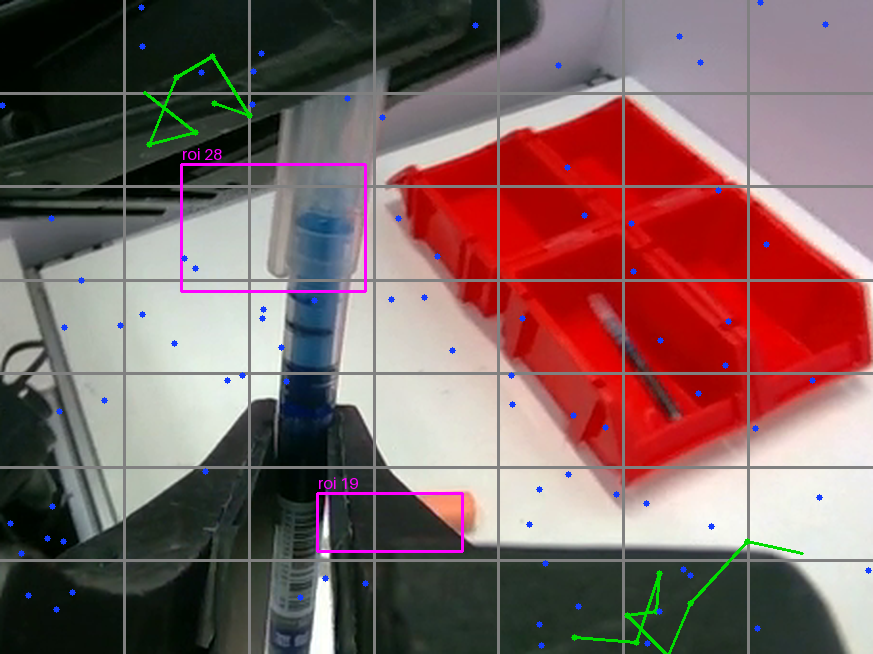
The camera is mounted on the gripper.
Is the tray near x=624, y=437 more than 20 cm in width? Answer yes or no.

yes

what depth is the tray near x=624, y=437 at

51.4 cm

